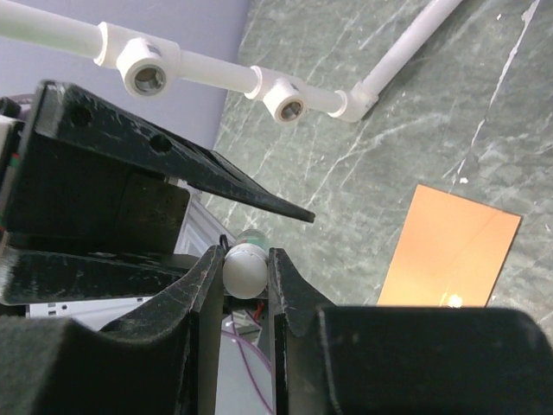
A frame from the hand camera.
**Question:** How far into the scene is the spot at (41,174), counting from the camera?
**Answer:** 14.1 cm.

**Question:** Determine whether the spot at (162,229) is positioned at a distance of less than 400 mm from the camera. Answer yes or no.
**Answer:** Yes.

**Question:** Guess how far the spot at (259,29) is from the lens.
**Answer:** 68.4 cm.

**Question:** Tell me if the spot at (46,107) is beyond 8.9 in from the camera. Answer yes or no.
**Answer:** No.

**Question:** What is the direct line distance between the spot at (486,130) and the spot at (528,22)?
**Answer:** 10.3 cm.

